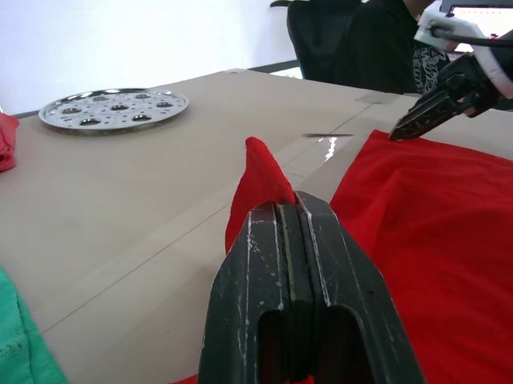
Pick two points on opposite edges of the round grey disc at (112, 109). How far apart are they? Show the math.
Actual size ≈ 21.4 cm
Edges: (42, 119), (188, 100)
Size in the image = sqrt((188 - 42)^2 + (119 - 100)^2) = 147 px
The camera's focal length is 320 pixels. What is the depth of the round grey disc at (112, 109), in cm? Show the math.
Depth = focal length * actual size / size in the image = 320 * 21.4 / 147 = 46.6 cm
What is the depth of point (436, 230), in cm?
23.6
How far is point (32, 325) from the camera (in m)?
0.163
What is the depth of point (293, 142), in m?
0.398
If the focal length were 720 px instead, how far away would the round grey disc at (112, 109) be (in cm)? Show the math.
Depth = focal length * actual size / size in the image = 720 * 21.4 / 147 = 104.8 cm
